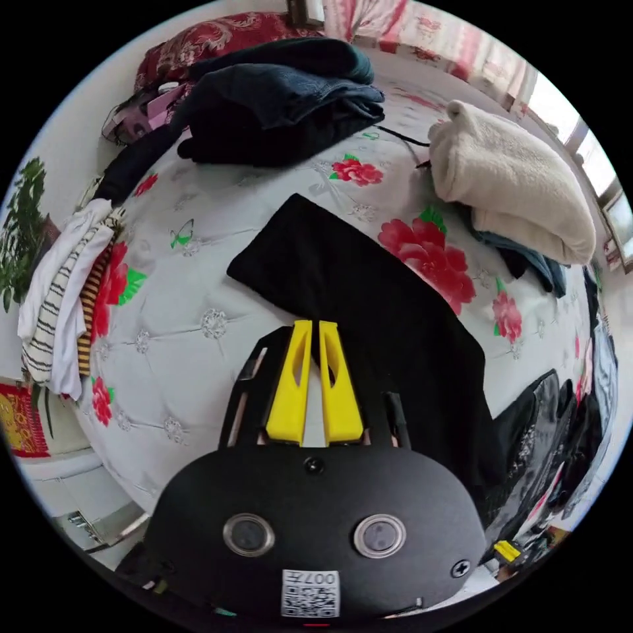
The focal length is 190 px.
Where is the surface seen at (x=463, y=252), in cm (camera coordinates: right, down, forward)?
(20.9, -10.0, 20.7)

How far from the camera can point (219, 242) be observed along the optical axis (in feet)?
0.67

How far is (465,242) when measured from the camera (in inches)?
8.28

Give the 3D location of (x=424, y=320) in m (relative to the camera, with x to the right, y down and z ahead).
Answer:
(0.116, -0.002, 0.185)

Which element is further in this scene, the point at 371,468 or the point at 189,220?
the point at 189,220

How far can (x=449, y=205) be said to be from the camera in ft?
0.73

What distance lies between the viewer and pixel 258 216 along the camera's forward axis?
0.21m

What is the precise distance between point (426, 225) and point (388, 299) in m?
0.14

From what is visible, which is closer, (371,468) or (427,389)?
(371,468)

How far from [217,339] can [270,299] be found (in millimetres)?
73

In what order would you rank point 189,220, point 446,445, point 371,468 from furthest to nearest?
point 189,220 > point 446,445 > point 371,468

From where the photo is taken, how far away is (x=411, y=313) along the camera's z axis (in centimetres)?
18.6

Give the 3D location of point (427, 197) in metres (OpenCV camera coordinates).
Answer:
(0.172, -0.197, 0.224)

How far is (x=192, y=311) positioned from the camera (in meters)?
0.19

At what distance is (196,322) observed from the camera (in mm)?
184

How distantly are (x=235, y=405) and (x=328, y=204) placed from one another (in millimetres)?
243

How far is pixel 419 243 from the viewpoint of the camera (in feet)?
0.68

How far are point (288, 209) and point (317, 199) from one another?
0.04 metres

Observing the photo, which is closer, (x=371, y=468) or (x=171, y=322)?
(x=371, y=468)

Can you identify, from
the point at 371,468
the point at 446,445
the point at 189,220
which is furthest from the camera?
the point at 189,220

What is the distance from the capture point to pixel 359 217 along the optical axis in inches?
8.33

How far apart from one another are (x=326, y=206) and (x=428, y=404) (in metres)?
0.27

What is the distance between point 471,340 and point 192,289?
1.117 ft
